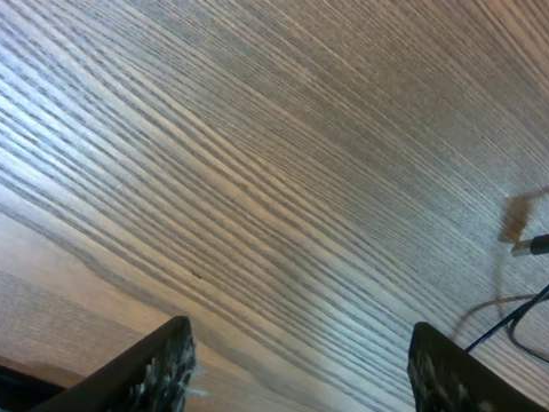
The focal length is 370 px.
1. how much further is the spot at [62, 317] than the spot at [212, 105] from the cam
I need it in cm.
6.8 cm
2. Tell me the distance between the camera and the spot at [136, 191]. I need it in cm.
20.7 cm
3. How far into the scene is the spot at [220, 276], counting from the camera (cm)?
23.4 cm
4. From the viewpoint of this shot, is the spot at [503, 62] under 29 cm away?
yes
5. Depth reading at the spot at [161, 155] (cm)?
19.7 cm
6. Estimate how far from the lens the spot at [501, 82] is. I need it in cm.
17.6 cm
